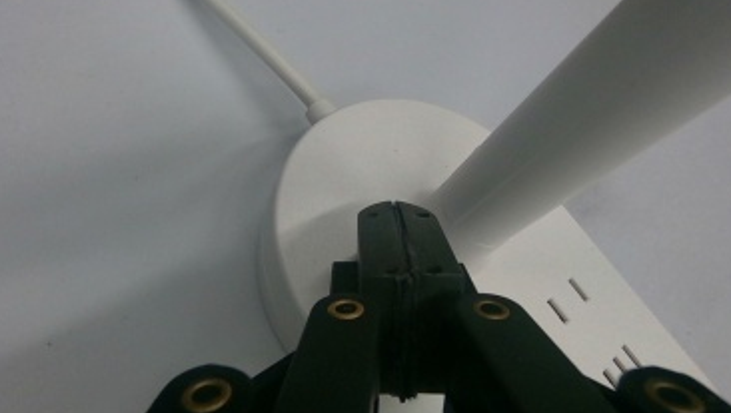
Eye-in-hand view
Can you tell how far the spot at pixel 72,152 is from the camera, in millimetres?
127
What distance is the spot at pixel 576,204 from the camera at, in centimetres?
20.1
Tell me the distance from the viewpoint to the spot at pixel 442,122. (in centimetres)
14.6
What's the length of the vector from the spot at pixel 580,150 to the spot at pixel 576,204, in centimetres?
13.6
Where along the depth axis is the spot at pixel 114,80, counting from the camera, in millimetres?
144
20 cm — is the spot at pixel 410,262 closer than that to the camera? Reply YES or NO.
YES
